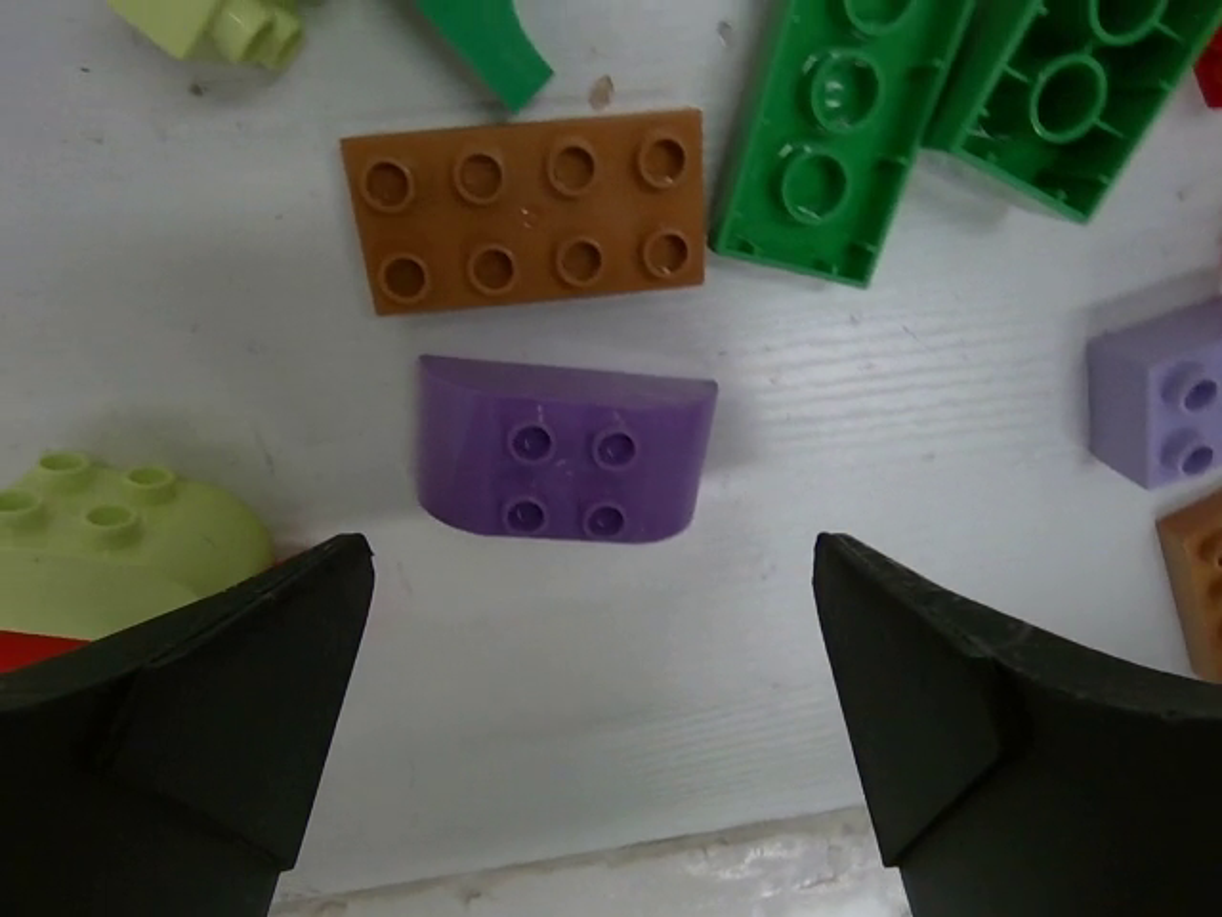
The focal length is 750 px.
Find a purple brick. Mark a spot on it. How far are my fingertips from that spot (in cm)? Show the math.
Where the fingertips would meet: at (587, 550), depth ≈ 14.9 cm
Purple brick: at (531, 449), depth ≈ 14.5 cm
Ahead = object depth − fingertip depth = 14.5 − 14.9 = -0.4 cm
Right of the fingertips ≈ -1.1 cm
Down from the fingertips ≈ -2.0 cm
Total distance = √(ahead² + right² + down²) = √((-0.4)² + (-1.1)² + (-2.0)²) = 2.3 cm
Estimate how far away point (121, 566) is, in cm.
13.4
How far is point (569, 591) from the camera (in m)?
0.184
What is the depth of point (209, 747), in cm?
9.3
